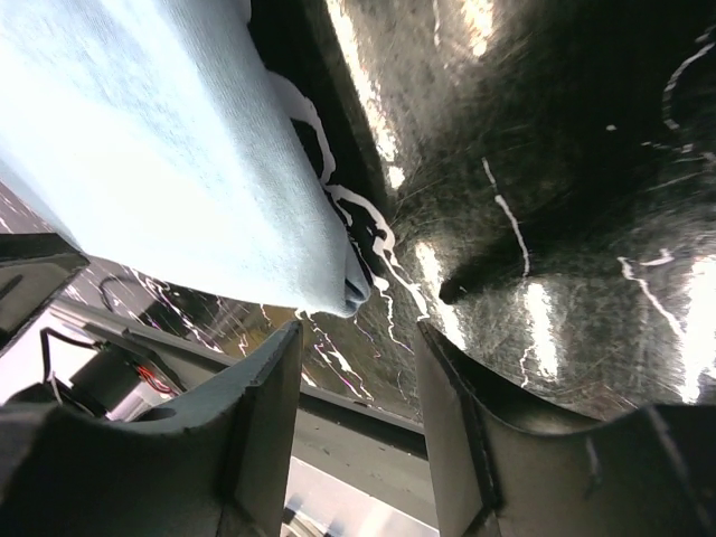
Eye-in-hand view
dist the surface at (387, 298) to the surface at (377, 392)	8.4 cm.
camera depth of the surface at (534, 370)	14.7 cm.
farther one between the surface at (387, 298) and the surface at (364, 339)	The surface at (364, 339).
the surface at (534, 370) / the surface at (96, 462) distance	13.5 cm.
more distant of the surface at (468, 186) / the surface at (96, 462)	The surface at (468, 186).
